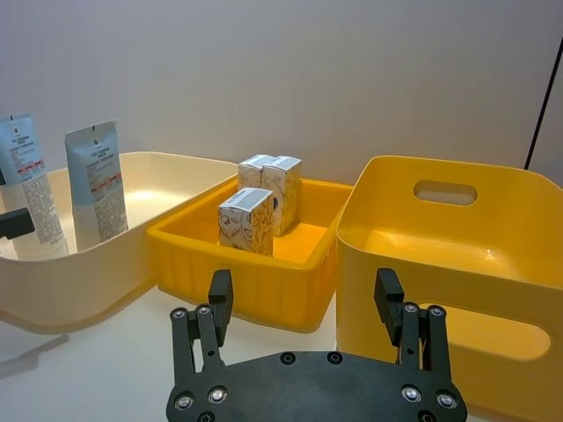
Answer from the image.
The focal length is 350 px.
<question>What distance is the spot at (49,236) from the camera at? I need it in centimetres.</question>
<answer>39.2 centimetres</answer>
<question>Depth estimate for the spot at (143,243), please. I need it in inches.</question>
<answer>13.9 inches</answer>
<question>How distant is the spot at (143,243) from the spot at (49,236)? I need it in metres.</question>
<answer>0.130 metres</answer>
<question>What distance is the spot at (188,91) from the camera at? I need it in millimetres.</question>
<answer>559 millimetres</answer>
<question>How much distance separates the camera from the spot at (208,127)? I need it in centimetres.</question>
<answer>57.1 centimetres</answer>
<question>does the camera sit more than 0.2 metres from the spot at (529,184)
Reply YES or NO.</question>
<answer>YES</answer>
